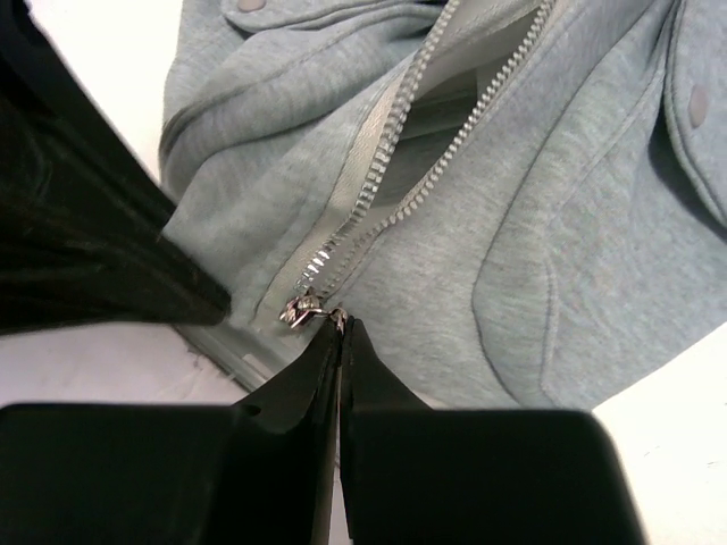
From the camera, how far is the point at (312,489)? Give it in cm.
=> Roughly 6.5 centimeters.
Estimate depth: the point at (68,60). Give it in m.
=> Roughly 0.310 meters.
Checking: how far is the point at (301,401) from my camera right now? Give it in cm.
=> Roughly 8.2 centimeters.
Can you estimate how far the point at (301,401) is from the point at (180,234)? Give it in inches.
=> Roughly 2.7 inches.
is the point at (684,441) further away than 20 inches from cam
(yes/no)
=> No.
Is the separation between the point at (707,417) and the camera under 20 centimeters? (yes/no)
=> No.
